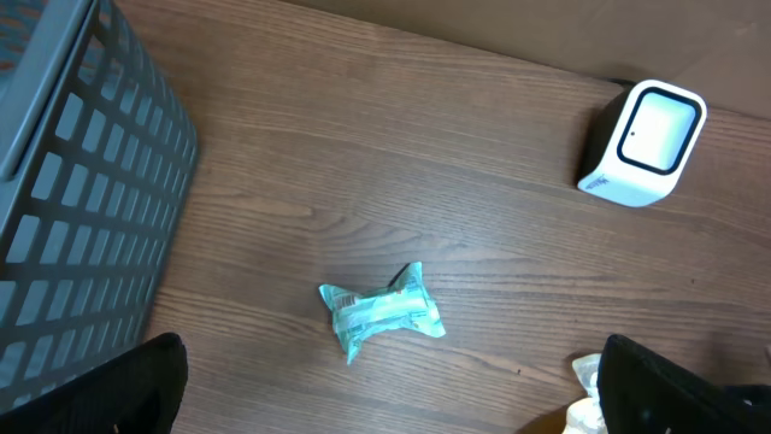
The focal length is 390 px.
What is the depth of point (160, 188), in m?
0.373
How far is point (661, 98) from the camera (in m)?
0.419
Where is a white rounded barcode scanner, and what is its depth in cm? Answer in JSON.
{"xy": [646, 128], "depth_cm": 42.4}
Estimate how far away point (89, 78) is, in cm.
23.7
